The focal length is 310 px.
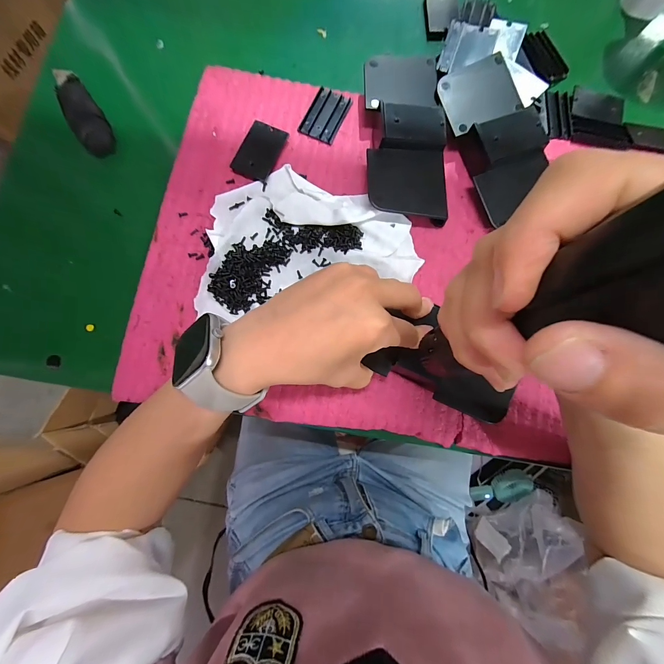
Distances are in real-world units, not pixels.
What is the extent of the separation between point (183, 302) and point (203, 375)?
0.120 metres

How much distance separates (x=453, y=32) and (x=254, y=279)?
1.080 feet

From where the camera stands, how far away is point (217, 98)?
0.984ft

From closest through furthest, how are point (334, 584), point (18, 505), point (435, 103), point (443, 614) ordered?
1. point (443, 614)
2. point (334, 584)
3. point (435, 103)
4. point (18, 505)

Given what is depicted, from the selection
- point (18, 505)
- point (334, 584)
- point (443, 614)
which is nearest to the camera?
point (443, 614)

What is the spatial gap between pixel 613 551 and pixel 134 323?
411mm

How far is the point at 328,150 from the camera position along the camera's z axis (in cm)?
29.9

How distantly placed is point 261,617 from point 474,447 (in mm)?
202

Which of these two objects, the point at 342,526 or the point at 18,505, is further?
the point at 18,505

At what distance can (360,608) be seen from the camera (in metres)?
0.226

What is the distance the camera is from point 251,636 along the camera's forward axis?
0.196m

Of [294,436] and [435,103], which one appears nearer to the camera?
[435,103]

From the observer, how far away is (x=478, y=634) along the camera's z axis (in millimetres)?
208

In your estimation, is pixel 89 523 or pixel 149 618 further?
pixel 89 523

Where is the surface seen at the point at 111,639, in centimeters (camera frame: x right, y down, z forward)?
(-12.4, 17.2, 17.1)

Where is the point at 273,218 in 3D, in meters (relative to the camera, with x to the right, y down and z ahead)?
(-0.054, -0.104, 0.281)

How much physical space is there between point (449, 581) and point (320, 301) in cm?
26.4

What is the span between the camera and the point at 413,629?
209 millimetres

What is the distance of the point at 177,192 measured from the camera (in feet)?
0.935

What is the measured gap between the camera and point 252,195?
0.925ft

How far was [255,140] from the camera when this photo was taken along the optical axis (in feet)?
0.950

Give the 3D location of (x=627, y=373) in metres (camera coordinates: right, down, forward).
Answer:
(0.064, 0.009, 0.067)

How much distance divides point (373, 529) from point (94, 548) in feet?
0.901
